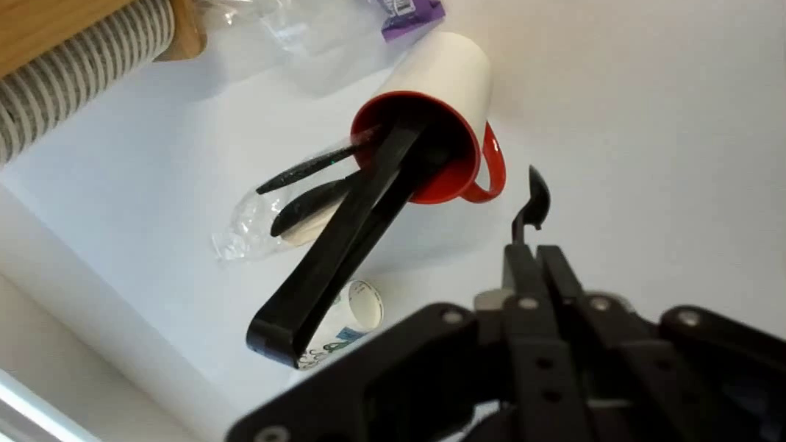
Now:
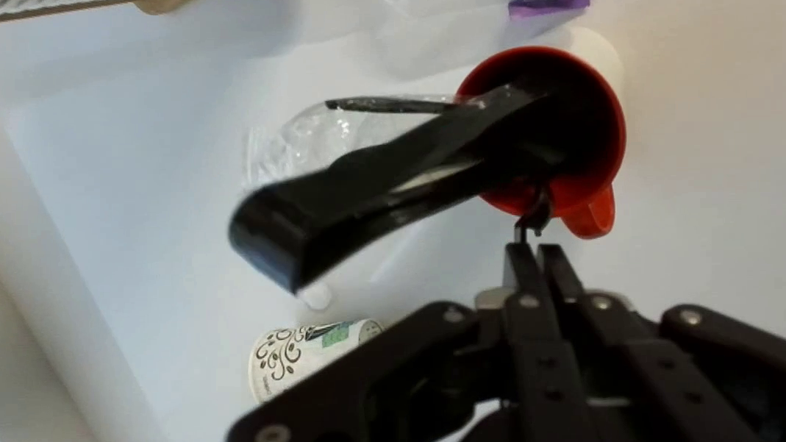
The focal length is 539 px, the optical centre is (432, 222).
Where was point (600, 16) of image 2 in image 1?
[456, 21]
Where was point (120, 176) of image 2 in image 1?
[118, 212]
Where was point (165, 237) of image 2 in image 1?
[172, 251]
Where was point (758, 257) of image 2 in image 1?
[628, 174]
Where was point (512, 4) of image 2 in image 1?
[384, 30]
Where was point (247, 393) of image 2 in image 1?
hidden
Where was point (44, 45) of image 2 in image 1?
hidden
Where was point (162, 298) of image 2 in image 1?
[186, 298]
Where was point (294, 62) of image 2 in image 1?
[229, 98]
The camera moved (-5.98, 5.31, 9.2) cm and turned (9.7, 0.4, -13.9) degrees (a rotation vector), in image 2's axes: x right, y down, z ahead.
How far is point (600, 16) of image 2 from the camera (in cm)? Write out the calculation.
In image 1: (456, 21)
Lens distortion: small
Without the rotation = (456, 21) rotated by (-9.7, -0.4, 13.9) degrees = (486, 129)
Shift in x = 486 − 600 = -114 px
Pixels from centre = 486 − 432 = 54 px
Depth = (focal length × move right − pixels from centre × move ahead) / shift = (539 × (-5.98) − 54 × 9.2) / (-114) = (-3223.22 − 496.8) / (-114) = -3720.02 / (-114) = 32.6 cm
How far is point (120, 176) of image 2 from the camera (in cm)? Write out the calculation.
In image 1: (118, 212)
Lens distortion: small
Without the rotation = (118, 212) rotated by (-9.7, -0.4, 13.9) degrees = (114, 227)
Shift in y = 227 − 176 = 51 px
Pixels from centre = 227 − 222 = 5 px
Depth = (focal length × move down − pixels from centre × move ahead) / shift = (539 × 5.31 − 5 × 9.2) / 51 = (2862.09 − 46) / 51 = 2816.09 / 51 = 55.2 cm
